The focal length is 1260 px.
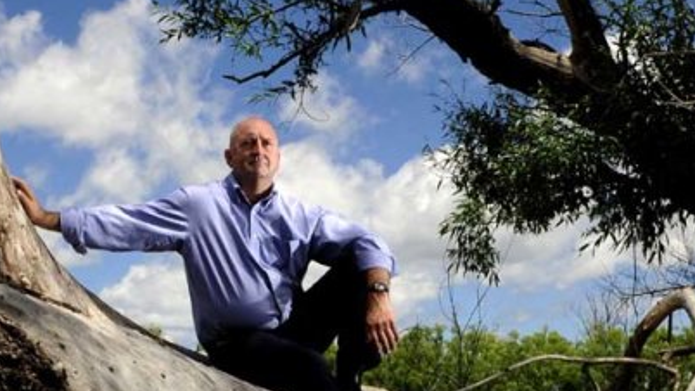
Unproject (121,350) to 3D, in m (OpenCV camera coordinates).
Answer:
(-0.68, 0.47, 3.79)

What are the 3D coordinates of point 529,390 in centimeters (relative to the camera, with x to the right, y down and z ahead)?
(258, 276, 1785)

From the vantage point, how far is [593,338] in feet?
29.0

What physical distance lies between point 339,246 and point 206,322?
23.2 inches

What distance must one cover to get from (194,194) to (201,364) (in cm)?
79

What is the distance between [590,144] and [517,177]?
2.13 feet

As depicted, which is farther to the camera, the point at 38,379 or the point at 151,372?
the point at 151,372

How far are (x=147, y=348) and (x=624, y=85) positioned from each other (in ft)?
20.3

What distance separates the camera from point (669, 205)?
10.3m

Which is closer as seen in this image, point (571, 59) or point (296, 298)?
point (296, 298)

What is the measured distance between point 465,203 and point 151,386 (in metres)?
7.48

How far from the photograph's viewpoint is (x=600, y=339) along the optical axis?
29.6 ft

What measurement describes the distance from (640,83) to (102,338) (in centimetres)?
654

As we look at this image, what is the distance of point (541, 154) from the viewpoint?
9.77 metres

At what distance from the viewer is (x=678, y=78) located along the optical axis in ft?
30.4

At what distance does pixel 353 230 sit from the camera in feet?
15.9

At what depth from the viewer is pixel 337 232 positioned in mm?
4874

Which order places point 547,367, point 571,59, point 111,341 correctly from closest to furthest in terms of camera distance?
point 111,341 < point 571,59 < point 547,367

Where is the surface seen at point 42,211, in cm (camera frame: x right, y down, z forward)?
(-112, 6, 458)

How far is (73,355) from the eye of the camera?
11.3ft

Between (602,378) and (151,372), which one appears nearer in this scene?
(151,372)

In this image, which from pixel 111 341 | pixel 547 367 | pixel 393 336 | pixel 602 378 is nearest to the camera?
pixel 111 341

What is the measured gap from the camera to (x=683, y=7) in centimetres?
918
